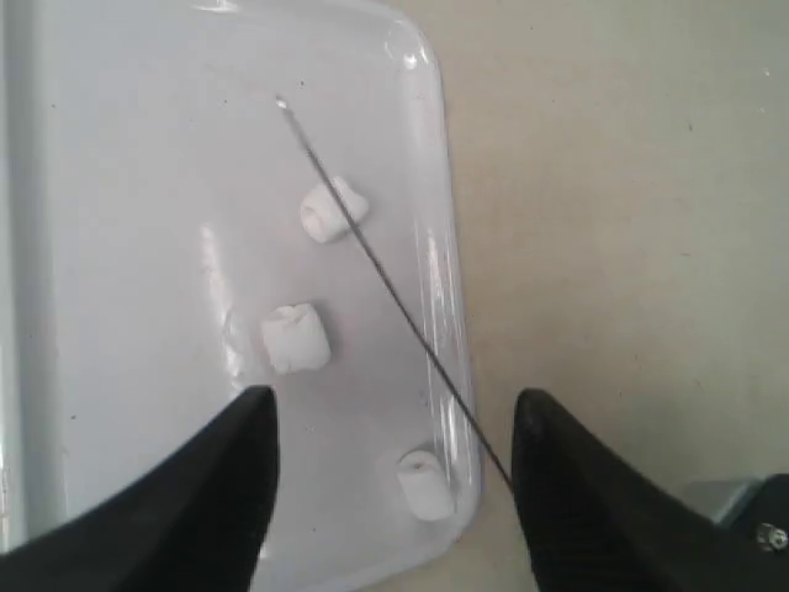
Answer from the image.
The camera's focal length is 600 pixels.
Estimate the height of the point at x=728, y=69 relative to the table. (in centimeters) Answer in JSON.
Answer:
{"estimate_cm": 0}
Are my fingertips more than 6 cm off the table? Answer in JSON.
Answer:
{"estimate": true}
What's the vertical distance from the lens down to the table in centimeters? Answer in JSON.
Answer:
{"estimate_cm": 23}
